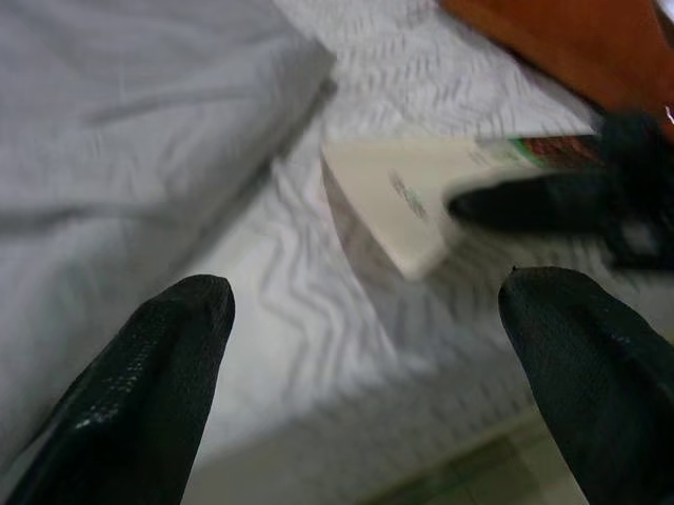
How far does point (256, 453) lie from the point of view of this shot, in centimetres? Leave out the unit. 24.3
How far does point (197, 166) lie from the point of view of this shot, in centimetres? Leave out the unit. 27.7
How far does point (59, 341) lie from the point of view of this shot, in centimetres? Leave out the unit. 20.5
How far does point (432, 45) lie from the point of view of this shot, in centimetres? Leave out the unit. 53.4
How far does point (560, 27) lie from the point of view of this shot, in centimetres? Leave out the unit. 41.2
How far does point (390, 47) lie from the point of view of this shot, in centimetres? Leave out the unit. 53.6
